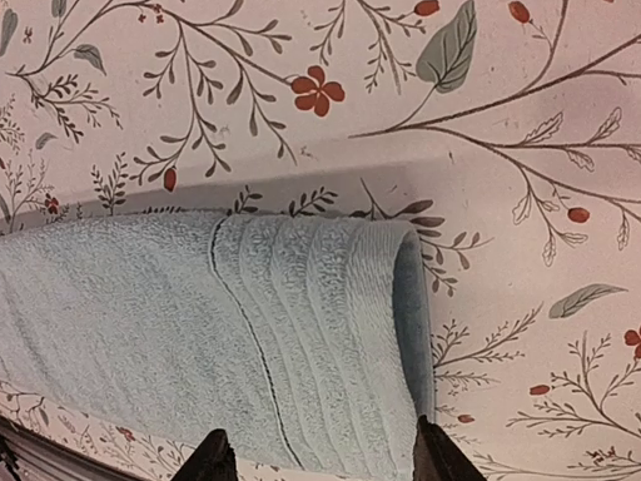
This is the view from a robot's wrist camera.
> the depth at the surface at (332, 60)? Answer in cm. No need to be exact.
The depth is 14 centimetres.
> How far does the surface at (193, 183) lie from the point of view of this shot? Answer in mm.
Close to 180 millimetres.
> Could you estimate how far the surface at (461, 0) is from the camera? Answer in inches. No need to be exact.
It's 5 inches away.
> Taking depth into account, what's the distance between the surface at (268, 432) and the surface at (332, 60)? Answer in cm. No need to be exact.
Roughly 18 centimetres.
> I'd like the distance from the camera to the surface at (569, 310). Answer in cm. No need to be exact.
It's about 14 centimetres away.
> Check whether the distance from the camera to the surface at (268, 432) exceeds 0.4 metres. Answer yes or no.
no
